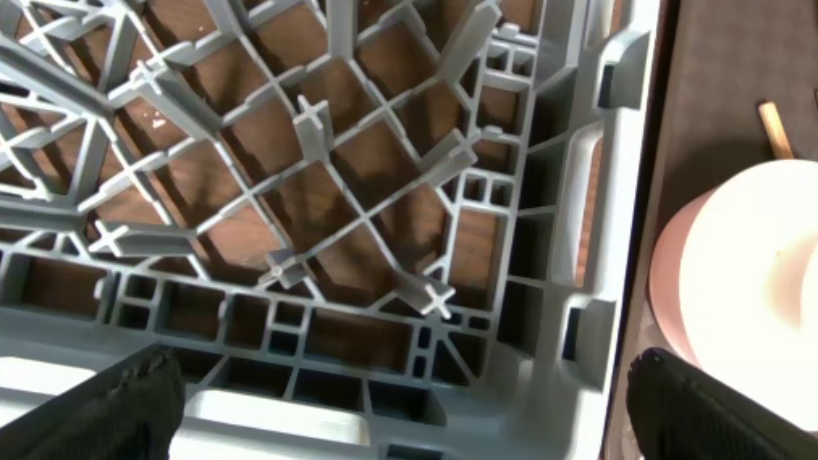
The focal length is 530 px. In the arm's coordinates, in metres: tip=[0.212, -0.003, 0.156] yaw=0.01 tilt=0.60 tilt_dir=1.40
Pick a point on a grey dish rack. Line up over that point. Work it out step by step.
Grey dish rack: at (480, 410)
Spot straight below the gripper: (357, 306)
Gap right in the picture ≈ 0.051 m
Gap up in the picture ≈ -0.042 m
Picture right, in the arm's axes = (cos(yaw), sin(yaw)) = (cos(0.01), sin(0.01)) = (1.000, 0.010)
Picture up, in the arm's axes = (-sin(yaw), cos(yaw)) = (-0.010, 1.000)
Move = gap right × picture right + gap up × picture up = 0.051 × (1.000, 0.010) + (-0.042) × (-0.010, 1.000) = (0.051, -0.041) m
New position = tip + move = (0.212, -0.003) + (0.051, -0.041) = (0.263, -0.044) m
Distance to move = √(0.051² + (-0.041)²) = 0.065 m
Lined up before moving (within 0.02 m)? 0.065 ≥ 0.02, so no
